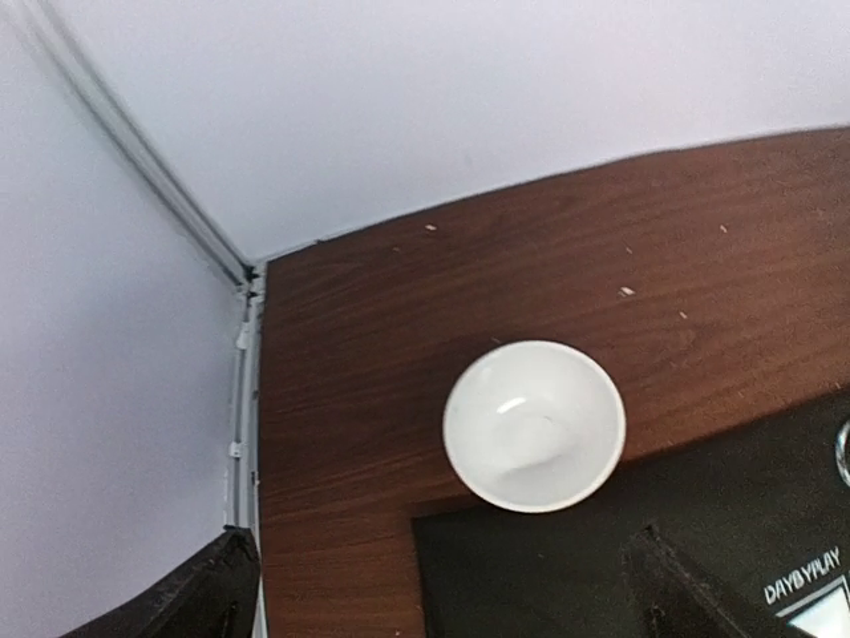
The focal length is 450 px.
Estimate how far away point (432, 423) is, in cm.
35.2
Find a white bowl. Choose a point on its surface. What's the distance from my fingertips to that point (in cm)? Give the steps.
Where the fingertips would meet: at (441, 559), depth ≈ 9.3 cm
White bowl: at (535, 415), depth ≈ 32.2 cm
Ahead = object depth - fingertip depth = 32.2 - 9.3 = 22.9 cm
Right of the fingertips ≈ 7.2 cm
Down from the fingertips ≈ 1.0 cm
Distance = √(ahead² + right² + down²) = √(22.9² + 7.2² + 1.0²) = 24.0 cm
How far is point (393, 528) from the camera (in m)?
0.32
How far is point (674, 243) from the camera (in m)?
0.38
